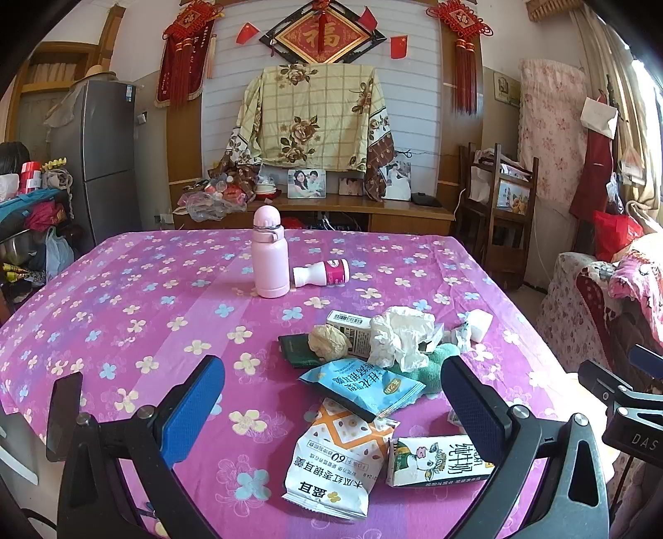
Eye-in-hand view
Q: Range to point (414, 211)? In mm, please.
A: 1461 mm.
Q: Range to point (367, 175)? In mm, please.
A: 1420 mm.
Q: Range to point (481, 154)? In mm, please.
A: 1260 mm.
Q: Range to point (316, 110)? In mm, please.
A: 1333 mm.
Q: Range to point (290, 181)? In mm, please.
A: 1557 mm.
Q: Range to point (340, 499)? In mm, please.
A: 162 mm.
